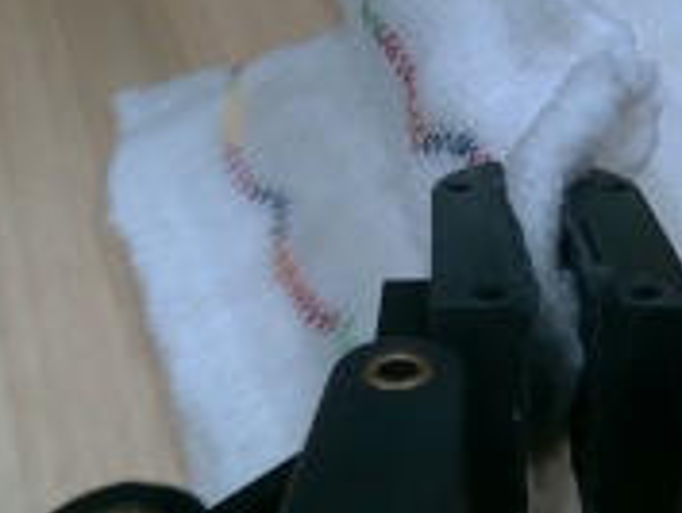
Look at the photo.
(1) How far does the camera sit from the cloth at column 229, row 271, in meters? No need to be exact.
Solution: About 0.18 meters from the camera.
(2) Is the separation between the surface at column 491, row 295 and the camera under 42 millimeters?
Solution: No
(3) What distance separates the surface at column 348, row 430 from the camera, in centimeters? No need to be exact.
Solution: About 6 centimeters from the camera.
